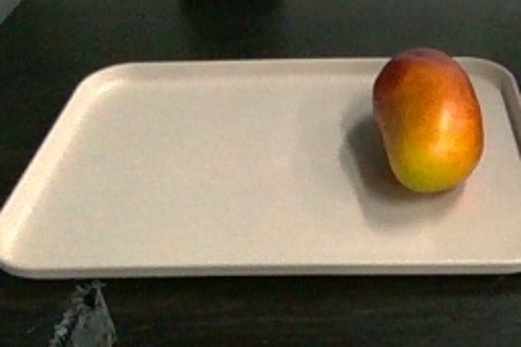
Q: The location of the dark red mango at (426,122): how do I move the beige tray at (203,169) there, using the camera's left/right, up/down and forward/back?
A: 13.1 cm right, 2.9 cm up and 5.1 cm back
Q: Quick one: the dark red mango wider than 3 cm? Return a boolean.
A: true
